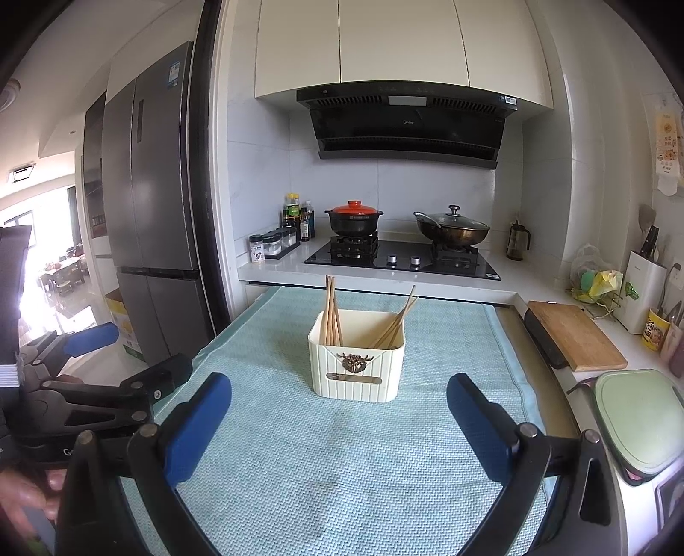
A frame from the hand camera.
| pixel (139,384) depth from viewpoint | 98 mm |
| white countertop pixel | (282,267) |
